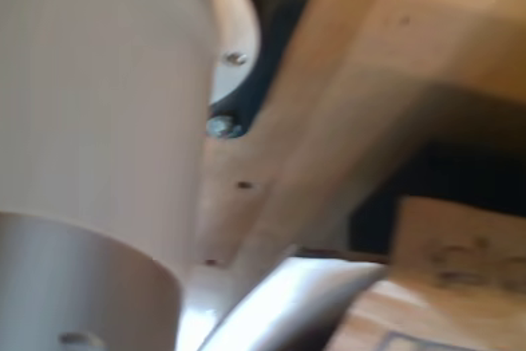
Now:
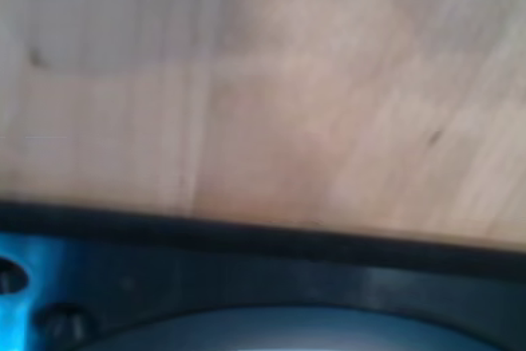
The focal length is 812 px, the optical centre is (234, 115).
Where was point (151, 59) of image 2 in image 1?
out of view
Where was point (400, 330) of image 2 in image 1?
out of view
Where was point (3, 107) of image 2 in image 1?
out of view
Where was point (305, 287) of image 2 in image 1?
out of view
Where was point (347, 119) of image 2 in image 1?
out of view
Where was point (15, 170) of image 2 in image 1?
out of view
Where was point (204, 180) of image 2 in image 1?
out of view
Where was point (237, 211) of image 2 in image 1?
out of view
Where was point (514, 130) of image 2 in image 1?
out of view
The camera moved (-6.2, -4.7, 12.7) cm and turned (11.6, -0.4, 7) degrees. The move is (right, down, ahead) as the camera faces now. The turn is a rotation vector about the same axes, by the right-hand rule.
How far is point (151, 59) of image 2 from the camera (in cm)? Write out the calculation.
Same point in image 1: out of view, so can't triangulate
Depth by eye ≈ 11.5 cm
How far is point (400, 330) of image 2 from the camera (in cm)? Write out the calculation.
Same point in image 1: out of view, so can't triangulate
Depth by eye ≈ 14.0 cm
